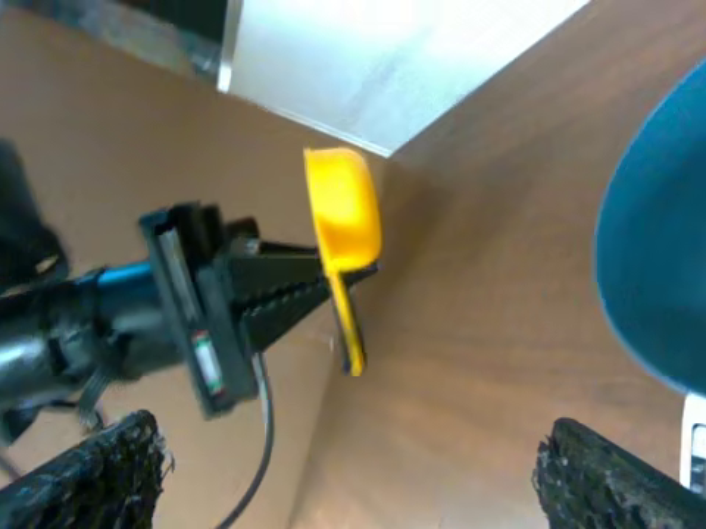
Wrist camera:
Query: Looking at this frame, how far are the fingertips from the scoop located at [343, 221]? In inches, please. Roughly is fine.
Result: 5
